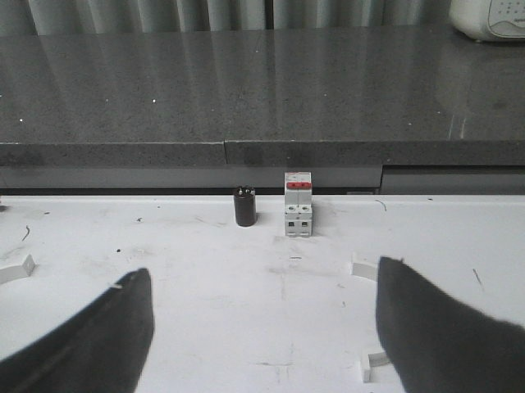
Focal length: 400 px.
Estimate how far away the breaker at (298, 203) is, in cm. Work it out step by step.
Real size ≈ 8.4 cm
Opposite edges: (298, 172), (298, 235)
Size in pixels = 235 − 172 = 63 px
Depth = focal length × real size ÷ size in pixels = 400 × 8.4 ÷ 63 = 53.3 cm
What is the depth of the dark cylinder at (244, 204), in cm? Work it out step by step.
Real size ≈ 5.8 cm
Opposite edges: (243, 186), (246, 226)
Size in pixels = √((246 − 243)² + (226 − 186)²) = 40 px
Depth = focal length × real size ÷ size in pixels = 400 × 5.8 ÷ 40 = 58.0 cm
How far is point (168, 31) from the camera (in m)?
1.188
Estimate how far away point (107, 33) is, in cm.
117.2
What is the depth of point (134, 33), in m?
1.134
